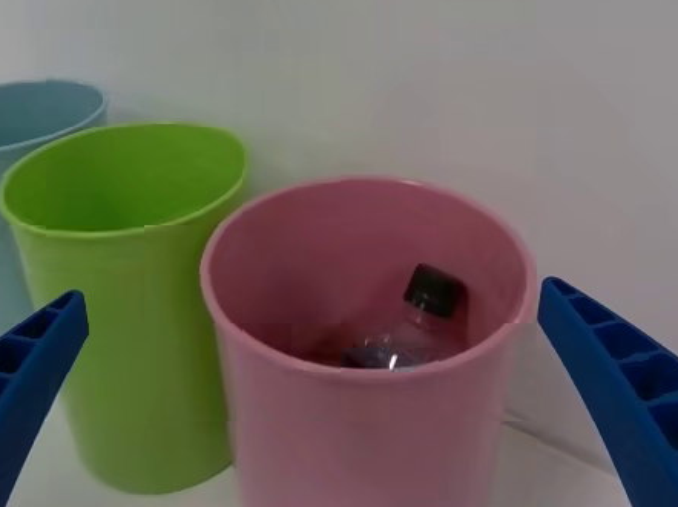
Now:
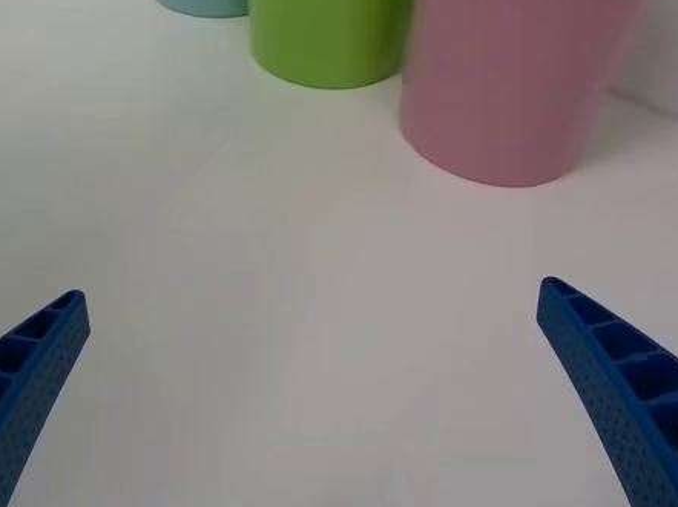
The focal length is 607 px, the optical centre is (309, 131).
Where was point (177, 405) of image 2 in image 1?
out of view
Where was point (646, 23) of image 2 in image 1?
[530, 347]
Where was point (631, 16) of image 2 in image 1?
[482, 448]
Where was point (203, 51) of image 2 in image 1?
hidden
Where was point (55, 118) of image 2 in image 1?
out of view
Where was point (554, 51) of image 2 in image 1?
out of view
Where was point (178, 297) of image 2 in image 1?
out of view
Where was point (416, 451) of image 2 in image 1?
out of view
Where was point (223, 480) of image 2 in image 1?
out of view
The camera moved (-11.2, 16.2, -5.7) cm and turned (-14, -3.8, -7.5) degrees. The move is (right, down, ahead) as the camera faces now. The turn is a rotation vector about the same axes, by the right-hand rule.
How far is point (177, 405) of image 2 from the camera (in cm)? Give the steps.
Same point in image 1: out of view, so can't triangulate
Depth ~ 30.5 cm
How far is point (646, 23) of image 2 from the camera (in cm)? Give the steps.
Same point in image 1: (530, 347)
Lens distortion: small
Corrected for the turn = (530, 347) rotated by (14, 3.8, 7.5) degrees = (542, 222)
Disparity in y = 222 - 23 = 199 px
Pixels from centre = 222 - 131 = 91 px
Depth = (focal length * move down - pixels from centre * move ahead) / disparity = (607 * 16.2 - 91 * (-5.7)) / 199 = (9833.4 - (-518.7)) / 199 = 10352.1 / 199 = 52.0 cm
